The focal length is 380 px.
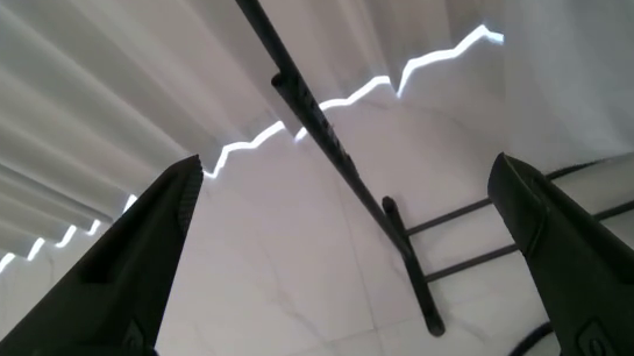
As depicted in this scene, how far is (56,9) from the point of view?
3.183ft

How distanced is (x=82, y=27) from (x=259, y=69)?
1.691 ft

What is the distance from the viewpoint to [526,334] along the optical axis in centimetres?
87.1

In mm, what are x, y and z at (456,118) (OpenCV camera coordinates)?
(458, -196, 1237)

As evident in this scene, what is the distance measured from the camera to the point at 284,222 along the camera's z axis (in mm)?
1306

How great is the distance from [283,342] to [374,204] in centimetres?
57.7

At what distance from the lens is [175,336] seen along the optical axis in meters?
1.250

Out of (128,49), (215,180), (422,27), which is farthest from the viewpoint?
(215,180)

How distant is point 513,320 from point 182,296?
103.4cm

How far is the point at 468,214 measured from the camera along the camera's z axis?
3.485 feet

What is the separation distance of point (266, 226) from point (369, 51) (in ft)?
2.312

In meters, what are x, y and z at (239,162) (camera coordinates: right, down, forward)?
(-0.315, -0.063, 1.539)

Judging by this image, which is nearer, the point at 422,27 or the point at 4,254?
the point at 422,27

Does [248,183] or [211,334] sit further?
[248,183]

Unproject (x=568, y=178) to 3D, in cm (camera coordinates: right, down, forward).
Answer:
(66.8, 0.2, 99.8)

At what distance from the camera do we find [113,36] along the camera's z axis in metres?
1.072

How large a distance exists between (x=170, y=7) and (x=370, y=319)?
1.016 metres

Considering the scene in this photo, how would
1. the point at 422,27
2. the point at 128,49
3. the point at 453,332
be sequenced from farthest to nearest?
the point at 422,27 > the point at 128,49 > the point at 453,332

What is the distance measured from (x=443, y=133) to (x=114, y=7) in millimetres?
1029

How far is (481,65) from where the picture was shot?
50.96 inches

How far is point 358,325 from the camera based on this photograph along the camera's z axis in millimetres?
1035

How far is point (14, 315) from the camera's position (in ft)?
5.316

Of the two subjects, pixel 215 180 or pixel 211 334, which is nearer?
pixel 211 334
